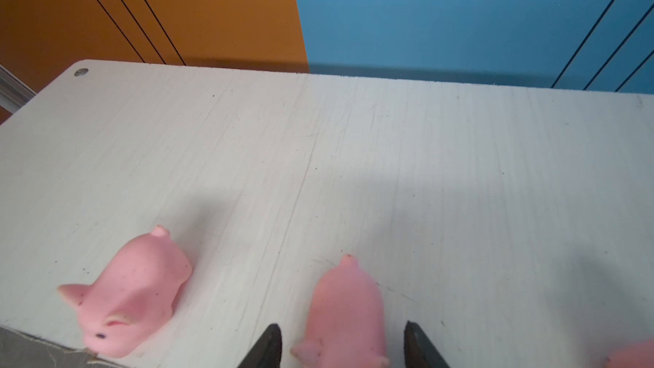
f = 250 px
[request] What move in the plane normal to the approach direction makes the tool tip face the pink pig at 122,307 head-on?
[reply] Left by 3.3 inches, up by 0.3 inches
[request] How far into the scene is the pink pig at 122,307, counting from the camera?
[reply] 3.8 inches
